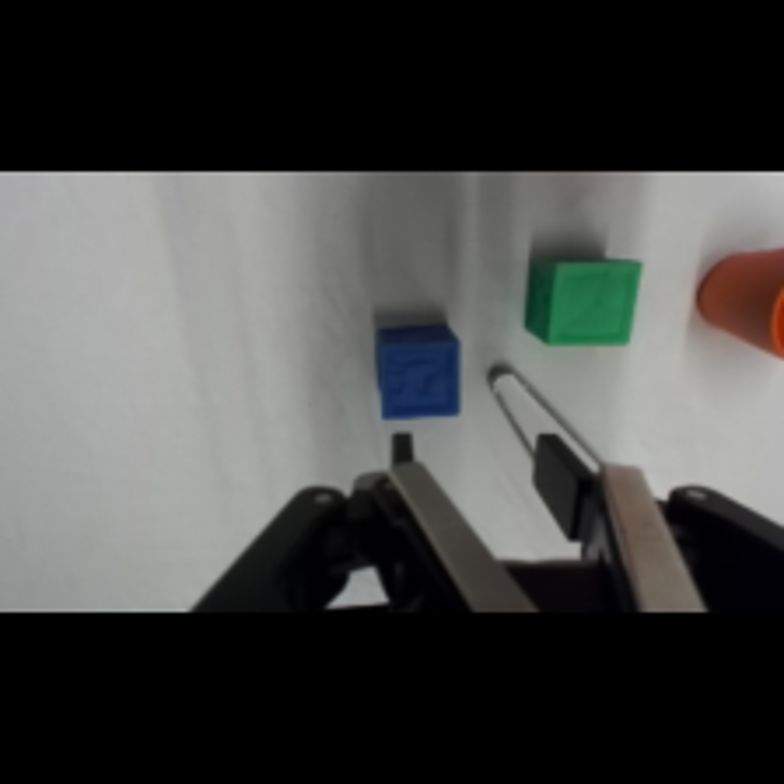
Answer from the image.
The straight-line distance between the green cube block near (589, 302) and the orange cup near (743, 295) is 10 cm.
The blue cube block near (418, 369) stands 5 cm high.
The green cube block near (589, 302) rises 5 cm from the table.
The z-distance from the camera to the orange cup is 28 cm.
